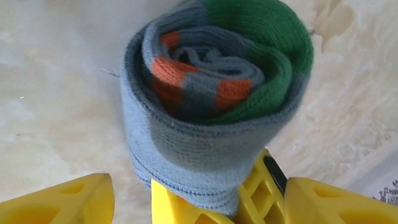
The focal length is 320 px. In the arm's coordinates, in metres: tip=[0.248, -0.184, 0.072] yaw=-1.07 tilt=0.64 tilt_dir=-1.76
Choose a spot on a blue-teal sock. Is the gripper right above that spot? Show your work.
Blue-teal sock: pixel (202, 122)
Where the gripper would land: (126, 65)
Gap right in the picture ≈ 0.010 m
Gap up in the picture ≈ 0.009 m (measured in the arm's xy plane; from this camera angle, the point appears below the landing spot)
Picture right, in the arm's axes = (cos(yaw), sin(yaw)) = (cos(-1.07), sin(-1.07)) = (0.480, -0.877)
Picture up, in the arm's axes = (-sin(yaw), cos(yaw)) = (0.877, 0.480)
Move = gap right * picture right + gap up * picture up = 0.010 * (0.480, -0.877) + 0.009 * (0.877, 0.480) = (0.013, -0.004) m
Goal = tip + move = (0.248, -0.184) + (0.013, -0.004) = (0.261, -0.188) m
Length of the move = sqrt(0.013^2 + (-0.004)^2) = 0.014 m
Lined up (within 0.02 m)? 0.014 < 0.02, so yes
